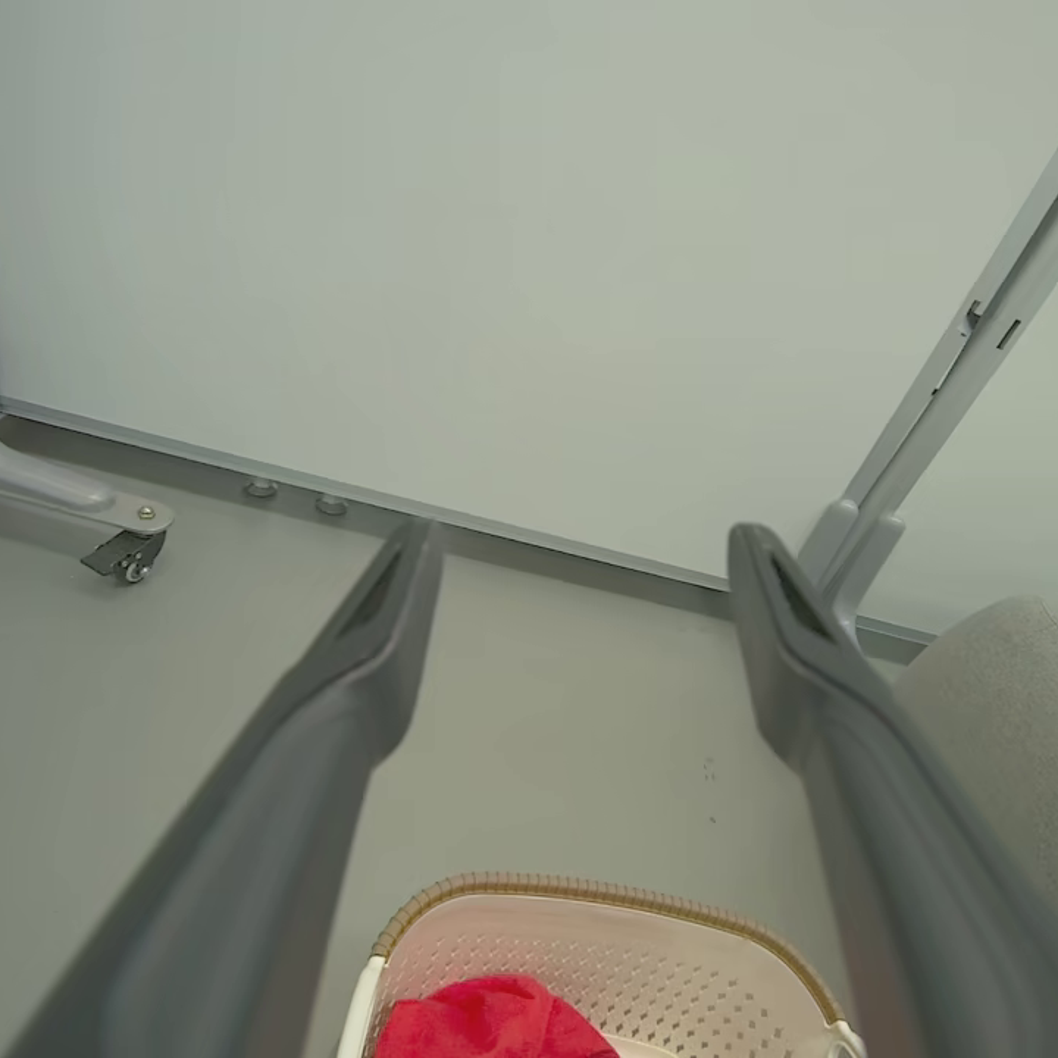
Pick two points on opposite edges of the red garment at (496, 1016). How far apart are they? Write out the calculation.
Actual size ≈ 12.3 cm
Edges: (390, 1016), (582, 1016)
Size in the image = 582 - 390 = 192 px
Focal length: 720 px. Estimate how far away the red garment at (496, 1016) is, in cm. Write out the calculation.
Depth = focal length · actual size / size in the image = 720 · 12.3 / 192 = 46.1 cm
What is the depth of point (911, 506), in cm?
88.4
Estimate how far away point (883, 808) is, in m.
0.066
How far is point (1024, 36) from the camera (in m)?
0.611
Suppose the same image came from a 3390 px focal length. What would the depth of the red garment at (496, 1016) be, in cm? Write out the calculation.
Depth = focal length · actual size / size in the image = 3390 · 12.3 / 192 = 217.2 cm
